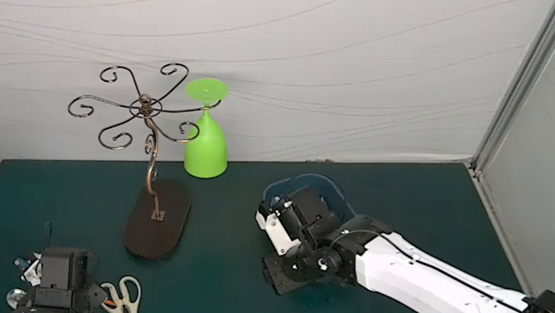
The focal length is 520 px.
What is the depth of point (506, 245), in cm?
113.4
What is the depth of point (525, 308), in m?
0.498
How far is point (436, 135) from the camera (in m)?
1.208
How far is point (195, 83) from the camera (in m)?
0.910
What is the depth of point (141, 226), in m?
1.100
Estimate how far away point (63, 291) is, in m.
0.695
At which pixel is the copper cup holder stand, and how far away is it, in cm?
(156, 226), 110.8 cm
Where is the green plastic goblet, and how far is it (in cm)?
(206, 145), 94.5 cm
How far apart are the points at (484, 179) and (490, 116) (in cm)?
18.1
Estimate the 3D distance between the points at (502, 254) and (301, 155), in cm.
48.8
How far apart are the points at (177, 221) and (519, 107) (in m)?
0.778
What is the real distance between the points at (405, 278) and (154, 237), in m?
0.630
